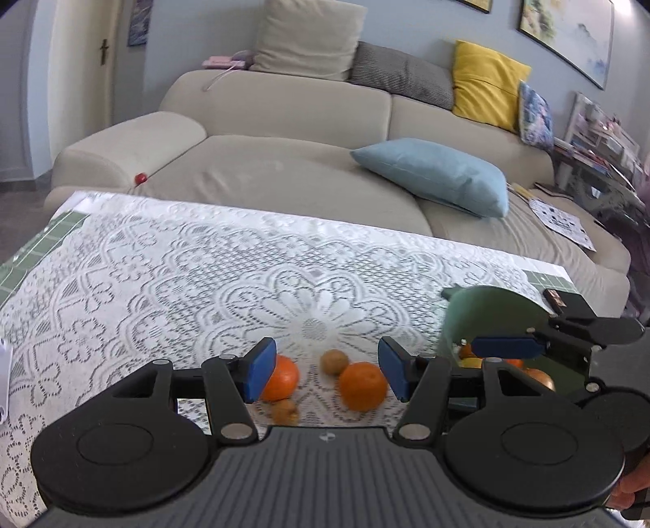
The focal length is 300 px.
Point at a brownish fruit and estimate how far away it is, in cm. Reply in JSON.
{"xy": [335, 362], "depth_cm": 28.4}
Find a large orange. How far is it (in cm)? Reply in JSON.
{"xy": [362, 382], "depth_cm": 25.0}
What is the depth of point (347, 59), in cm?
107.8
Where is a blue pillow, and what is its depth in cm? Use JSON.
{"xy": [438, 173], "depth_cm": 71.9}
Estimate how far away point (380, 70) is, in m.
1.080
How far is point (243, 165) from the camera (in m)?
0.723
